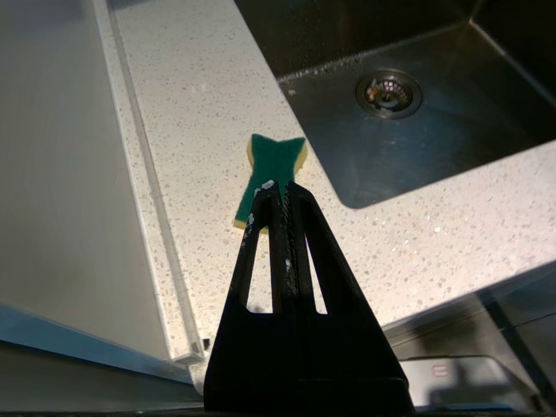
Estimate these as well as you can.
<question>What's the minimum gripper opening that fits around the round drain? In centimetres, please.</question>
<answer>Around 11.8 centimetres, I'd say.</answer>
<question>what is distance of the round drain to the camera
In centimetres, please.</question>
<answer>The camera is 69.8 centimetres from the round drain.</answer>
